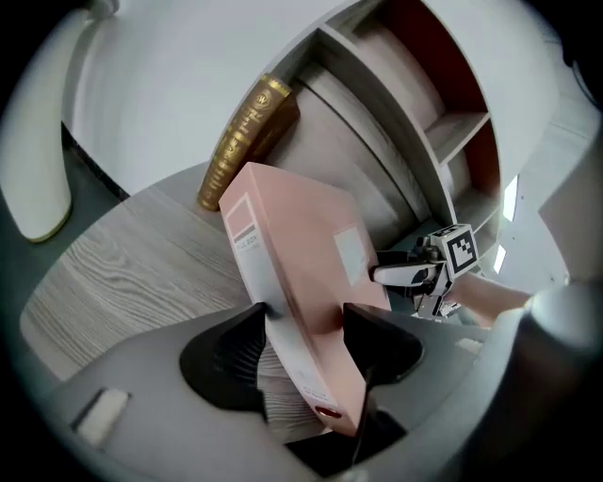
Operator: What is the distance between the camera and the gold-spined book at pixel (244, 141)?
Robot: 16.2 centimetres
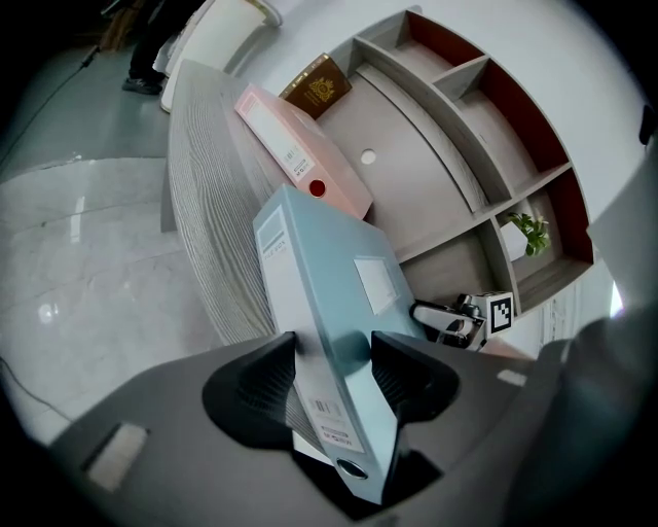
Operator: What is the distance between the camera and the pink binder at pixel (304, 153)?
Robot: 20.8 centimetres
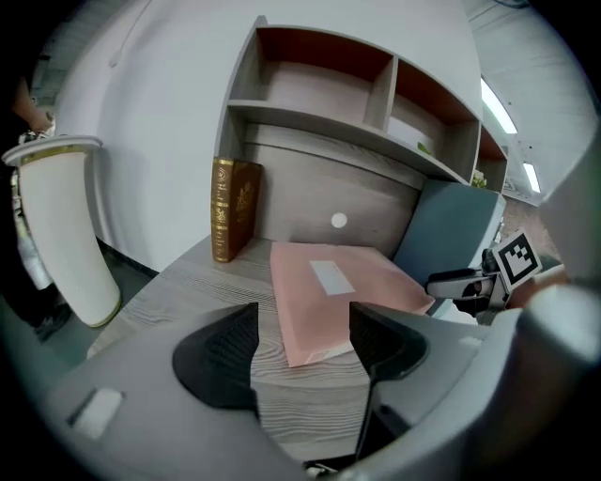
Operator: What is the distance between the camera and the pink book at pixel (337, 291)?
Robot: 21.7 centimetres
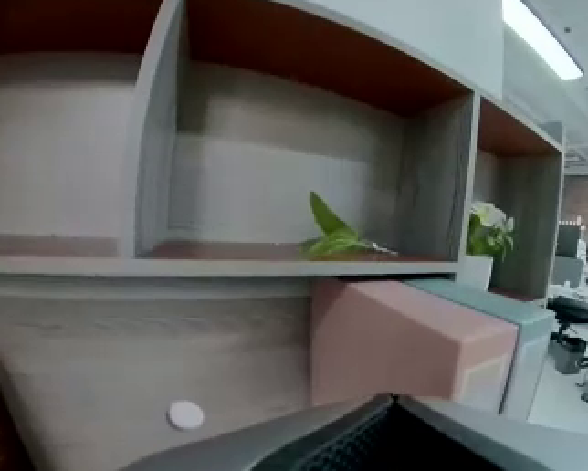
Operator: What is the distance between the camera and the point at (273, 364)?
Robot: 35.9 centimetres
